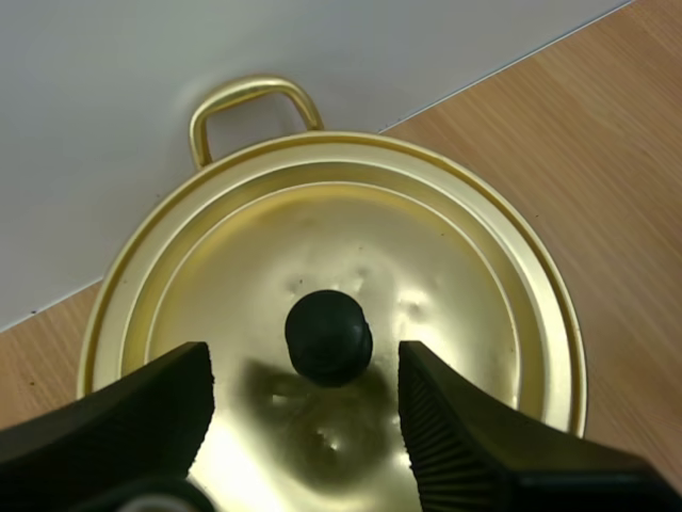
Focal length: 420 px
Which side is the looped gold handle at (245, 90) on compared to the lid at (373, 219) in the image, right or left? left
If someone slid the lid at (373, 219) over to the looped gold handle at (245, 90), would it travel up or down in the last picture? up
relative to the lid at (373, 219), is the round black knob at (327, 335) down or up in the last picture down
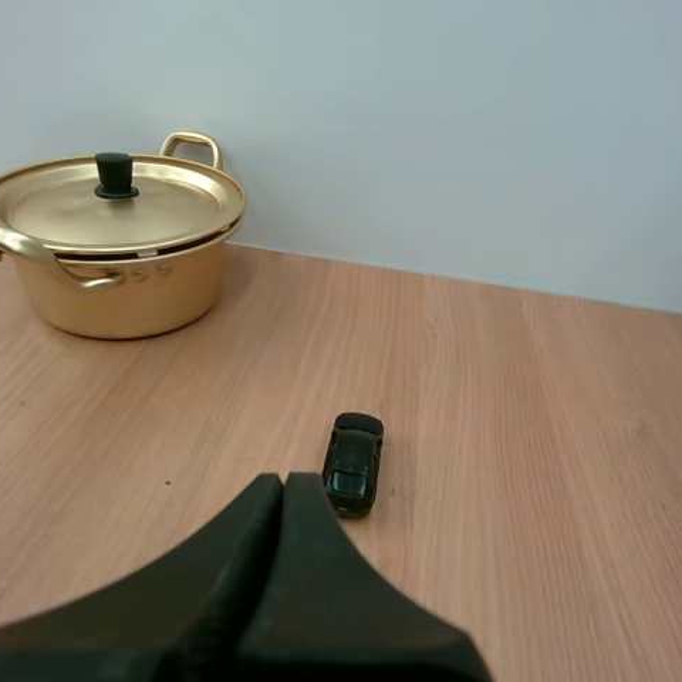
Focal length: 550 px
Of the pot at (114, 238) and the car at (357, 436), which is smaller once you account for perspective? the car
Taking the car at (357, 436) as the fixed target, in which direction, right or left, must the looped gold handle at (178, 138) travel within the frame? right
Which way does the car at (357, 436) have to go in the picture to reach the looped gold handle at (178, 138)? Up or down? up
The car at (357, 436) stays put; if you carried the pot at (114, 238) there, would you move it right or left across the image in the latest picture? right
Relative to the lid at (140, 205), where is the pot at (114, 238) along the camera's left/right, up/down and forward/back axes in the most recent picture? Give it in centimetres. 0.0 cm to the left, then 2.9 cm down, then 3.8 cm back
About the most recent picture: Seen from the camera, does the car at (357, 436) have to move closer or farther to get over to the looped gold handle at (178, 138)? farther
